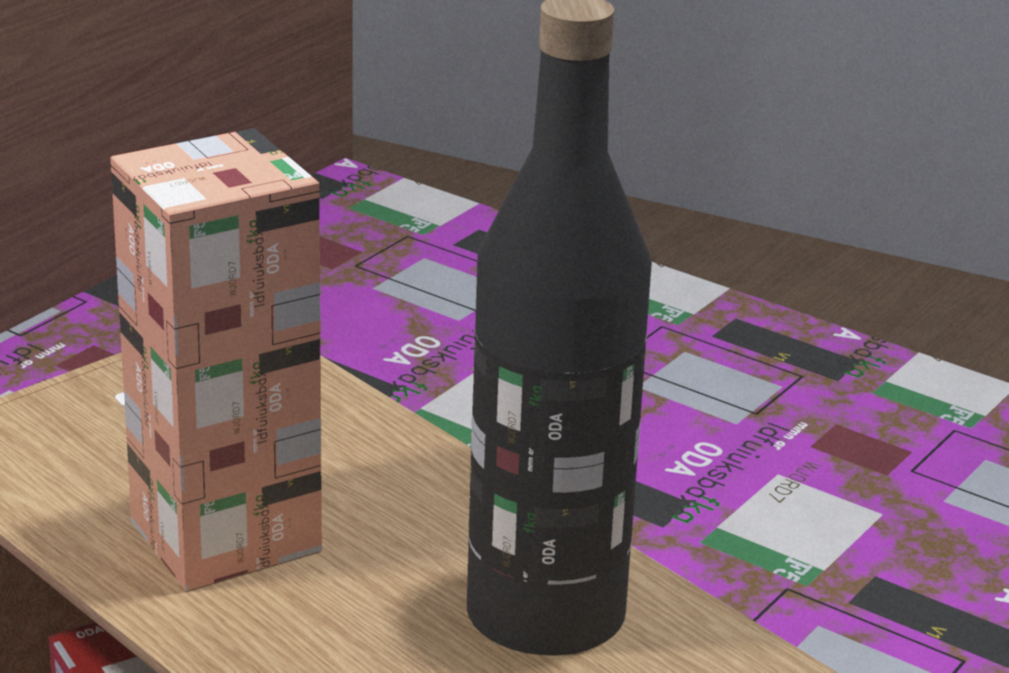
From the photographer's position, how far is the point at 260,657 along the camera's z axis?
102.2 centimetres

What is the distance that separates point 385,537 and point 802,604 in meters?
0.535

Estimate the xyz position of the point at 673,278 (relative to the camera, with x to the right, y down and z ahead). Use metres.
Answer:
(0.150, -0.052, 1.993)

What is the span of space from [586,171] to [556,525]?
0.164 meters

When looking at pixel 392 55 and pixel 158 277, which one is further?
pixel 392 55

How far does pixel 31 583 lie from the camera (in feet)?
4.177

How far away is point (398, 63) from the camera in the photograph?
4.256 m

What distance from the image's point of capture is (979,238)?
3.904 metres

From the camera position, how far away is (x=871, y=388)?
1.834 metres

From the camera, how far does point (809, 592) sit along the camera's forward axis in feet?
5.182

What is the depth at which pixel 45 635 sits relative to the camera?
51.03 inches

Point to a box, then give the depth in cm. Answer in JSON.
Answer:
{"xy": [221, 353], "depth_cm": 101.4}

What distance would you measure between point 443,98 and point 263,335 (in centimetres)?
325.7

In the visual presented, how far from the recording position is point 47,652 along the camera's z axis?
4.273 ft

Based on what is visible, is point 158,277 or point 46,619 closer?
point 158,277

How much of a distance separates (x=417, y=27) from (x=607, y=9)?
3.322m

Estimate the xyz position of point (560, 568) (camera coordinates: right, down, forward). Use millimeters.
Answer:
(25, 104, 1007)

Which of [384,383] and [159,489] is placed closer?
[159,489]
